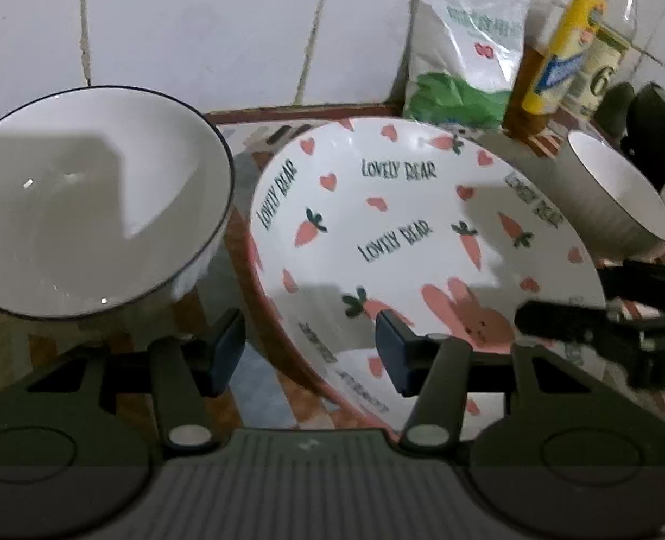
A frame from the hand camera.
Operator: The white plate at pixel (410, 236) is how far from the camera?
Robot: I'd estimate 22.0 centimeters.
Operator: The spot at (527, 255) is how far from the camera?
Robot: I'd estimate 23.3 centimeters.
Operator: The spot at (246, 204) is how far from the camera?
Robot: I'd estimate 21.0 centimeters.
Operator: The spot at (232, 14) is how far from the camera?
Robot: I'd estimate 20.6 centimeters.
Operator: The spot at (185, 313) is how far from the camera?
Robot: I'd estimate 16.6 centimeters.
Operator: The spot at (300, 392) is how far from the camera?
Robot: I'd estimate 16.1 centimeters.
